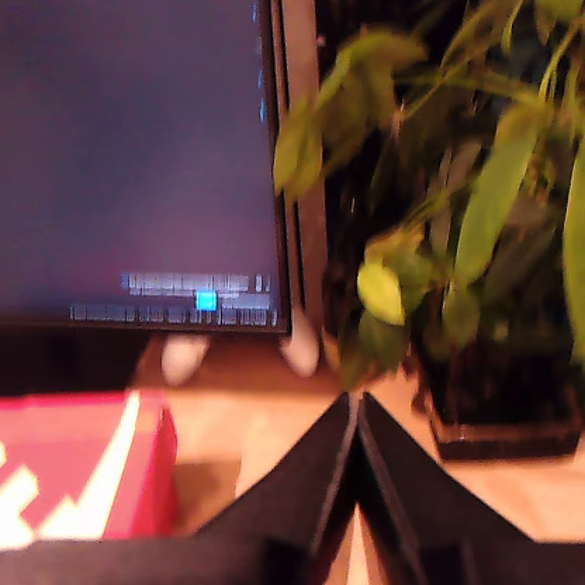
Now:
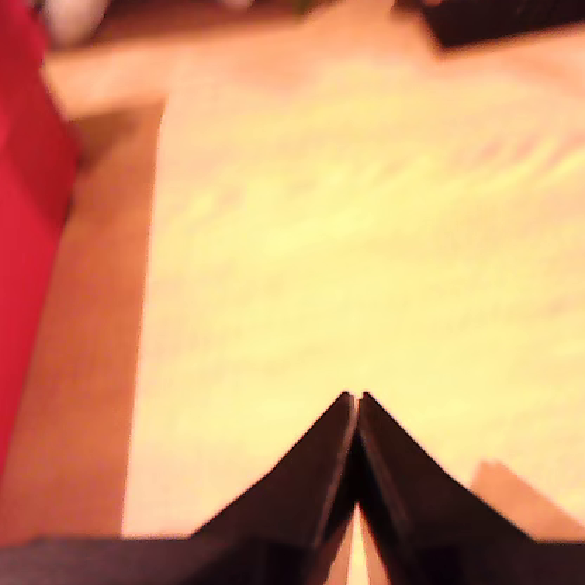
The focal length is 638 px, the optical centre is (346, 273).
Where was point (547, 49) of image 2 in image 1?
[519, 479]
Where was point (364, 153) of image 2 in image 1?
hidden
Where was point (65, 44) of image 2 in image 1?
[169, 381]
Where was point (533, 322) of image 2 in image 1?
out of view
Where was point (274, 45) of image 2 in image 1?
hidden
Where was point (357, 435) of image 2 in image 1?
on the gripper
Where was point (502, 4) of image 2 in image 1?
[490, 446]
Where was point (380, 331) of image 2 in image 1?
out of view
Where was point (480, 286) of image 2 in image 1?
out of view
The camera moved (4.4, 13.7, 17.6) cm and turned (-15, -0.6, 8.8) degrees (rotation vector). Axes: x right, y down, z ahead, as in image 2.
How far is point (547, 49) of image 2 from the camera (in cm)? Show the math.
Match in image 1: (519, 479)
Lens distortion: small
Without the rotation = (519, 479) rotated by (15, 0.6, -8.8) degrees = (535, 278)
Shift in y = 278 − 49 = 229 px
Pixels from centre = 278 − 273 = 5 px
Depth = (focal length × move down − pixels from centre × move ahead) ÷ shift = (638 × 13.7 − 5 × 17.6) ÷ 229 = (8740.6 − 88) ÷ 229 = 8652.6 ÷ 229 = 37.8 cm
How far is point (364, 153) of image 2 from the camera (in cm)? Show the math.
Match in image 1: hidden, so can't triangulate
Depth by eye ≈ 33.5 cm
